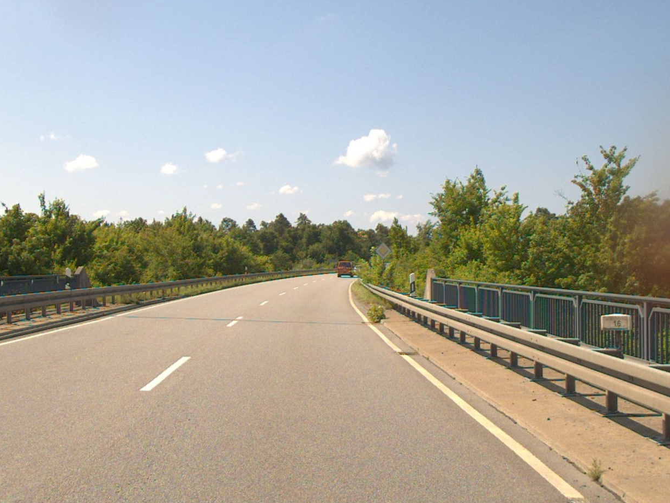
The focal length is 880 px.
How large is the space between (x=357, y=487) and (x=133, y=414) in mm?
3601

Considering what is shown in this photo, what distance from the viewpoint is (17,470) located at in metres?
6.42

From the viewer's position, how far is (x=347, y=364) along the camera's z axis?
1399 cm

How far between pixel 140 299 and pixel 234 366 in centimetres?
2155

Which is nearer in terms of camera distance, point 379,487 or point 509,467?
point 379,487

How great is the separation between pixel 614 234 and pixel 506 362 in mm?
19746

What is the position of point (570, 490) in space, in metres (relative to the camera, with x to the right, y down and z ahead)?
(1.63, 1.58, 6.15)

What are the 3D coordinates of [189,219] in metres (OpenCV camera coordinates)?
(-12.47, -2.62, 75.34)

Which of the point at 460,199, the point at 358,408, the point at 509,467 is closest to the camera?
the point at 509,467

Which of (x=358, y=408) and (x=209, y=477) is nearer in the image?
(x=209, y=477)

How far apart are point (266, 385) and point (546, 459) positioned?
16.2 ft

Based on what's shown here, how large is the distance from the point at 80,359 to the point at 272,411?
582cm

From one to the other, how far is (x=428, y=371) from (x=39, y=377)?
5576 mm

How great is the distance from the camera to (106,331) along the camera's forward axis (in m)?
20.1

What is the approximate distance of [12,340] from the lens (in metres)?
17.2

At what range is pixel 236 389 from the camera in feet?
36.2

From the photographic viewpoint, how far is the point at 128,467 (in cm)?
660

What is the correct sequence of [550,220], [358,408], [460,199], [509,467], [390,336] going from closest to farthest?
[509,467] < [358,408] < [390,336] < [550,220] < [460,199]

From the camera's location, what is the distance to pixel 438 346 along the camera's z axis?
16534 millimetres

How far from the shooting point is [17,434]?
7765 mm

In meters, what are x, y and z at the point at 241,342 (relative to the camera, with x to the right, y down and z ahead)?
(-1.89, 1.77, 17.72)

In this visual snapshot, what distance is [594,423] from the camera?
27.2 ft

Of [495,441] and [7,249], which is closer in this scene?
[495,441]
